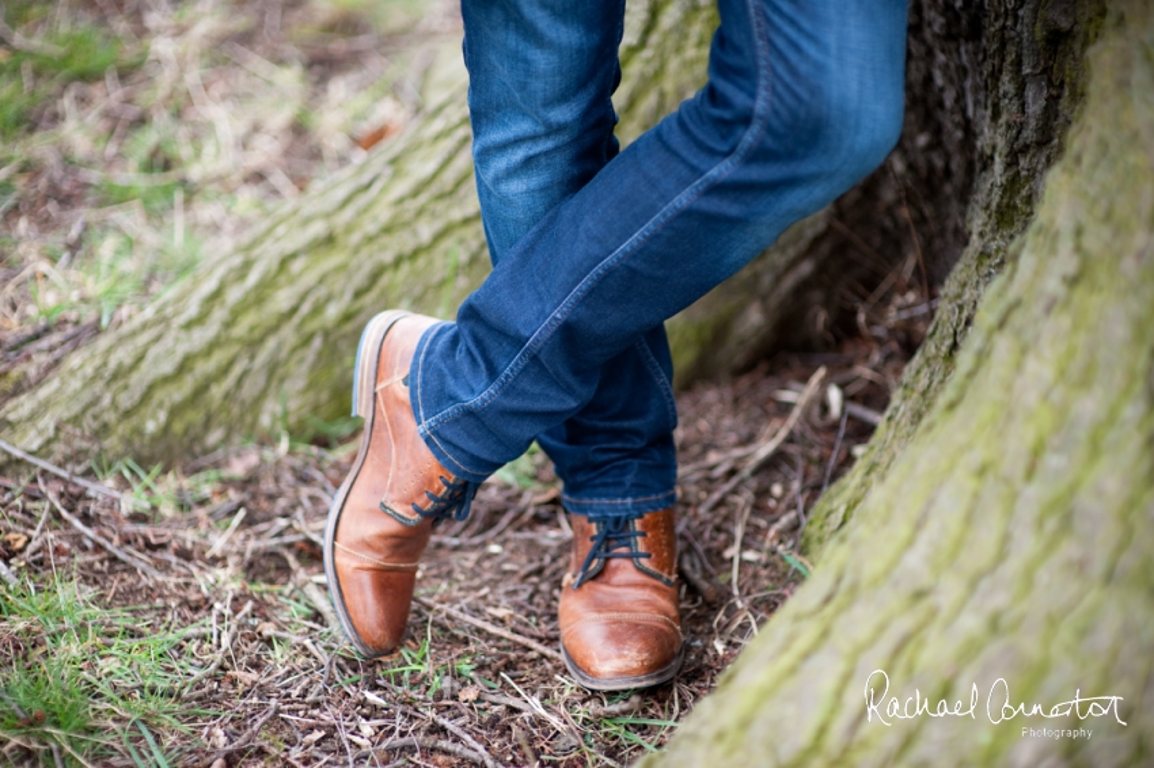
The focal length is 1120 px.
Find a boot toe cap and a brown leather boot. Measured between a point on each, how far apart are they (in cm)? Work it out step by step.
Boot toe cap: at (623, 646), depth ≈ 91.8 cm
Brown leather boot: at (384, 494), depth ≈ 96.2 cm
Difference across the image ≈ 23.7 cm
Depth difference = 96.2 - 91.8 = 4.4 cm
Total distance = √(difference across the image² + depth difference²) = √(23.7² + 4.4²) = 24.1 cm
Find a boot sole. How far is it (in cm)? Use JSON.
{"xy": [338, 502], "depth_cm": 99.2}
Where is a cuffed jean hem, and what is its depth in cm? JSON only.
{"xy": [429, 436], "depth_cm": 91.4}
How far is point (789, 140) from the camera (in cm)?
73.6
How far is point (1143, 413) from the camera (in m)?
0.622
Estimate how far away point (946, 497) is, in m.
0.668
